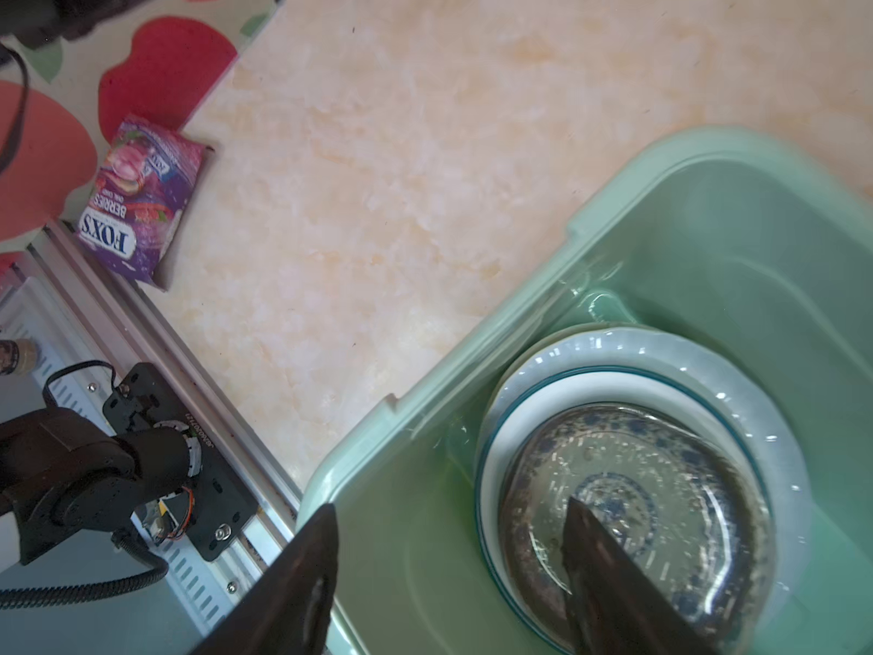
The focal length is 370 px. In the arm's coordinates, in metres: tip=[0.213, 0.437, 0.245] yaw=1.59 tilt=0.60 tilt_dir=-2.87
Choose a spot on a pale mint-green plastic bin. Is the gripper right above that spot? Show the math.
Pale mint-green plastic bin: pixel (431, 386)
Going straight down, the gripper lands at: (484, 431)
Gap right in the picture ≈ -0.015 m
Gap up in the picture ≈ 0.031 m
Picture right, in the arm's axes = (cos(yaw), sin(yaw)) = (cos(1.59), sin(1.59)) = (-0.019, 1.000)
Picture up, in the arm's axes = (-sin(yaw), cos(yaw)) = (-1.000, -0.019)
Move = gap right × picture right + gap up × picture up = -0.015 × (-0.019, 1.000) + 0.031 × (-1.000, -0.019) = (-0.031, -0.016) m
Goal = tip + move = (0.213, 0.437) + (-0.031, -0.016) = (0.182, 0.421) m
Distance to move = √((-0.031)² + (-0.016)²) = 0.035 m
Lined up (within 0.02 m)? 0.035 ≥ 0.02, so no
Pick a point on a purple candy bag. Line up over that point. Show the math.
Purple candy bag: pixel (143, 199)
Going straight down, the gripper lands at: (484, 431)
Gap right in the picture ≈ -0.352 m
Gap up in the picture ≈ 0.195 m
Picture right, in the arm's axes = (cos(yaw), sin(yaw)) = (cos(1.59), sin(1.59)) = (-0.019, 1.000)
Picture up, in the arm's axes = (-sin(yaw), cos(yaw)) = (-1.000, -0.019)
Move = gap right × picture right + gap up × picture up = -0.352 × (-0.019, 1.000) + 0.195 × (-1.000, -0.019) = (-0.188, -0.356) m
Goal = tip + move = (0.213, 0.437) + (-0.188, -0.356) = (0.025, 0.081) m
Distance to move = √((-0.188)² + (-0.356)²) = 0.403 m
Lined up already (within 0.02 m)? 0.403 ≥ 0.02, so no
